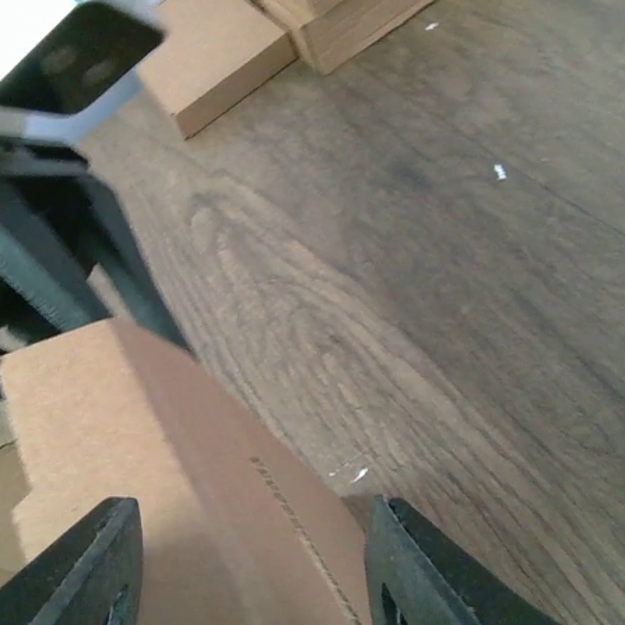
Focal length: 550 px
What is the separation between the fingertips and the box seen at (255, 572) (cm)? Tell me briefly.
0.9 cm in a straight line.

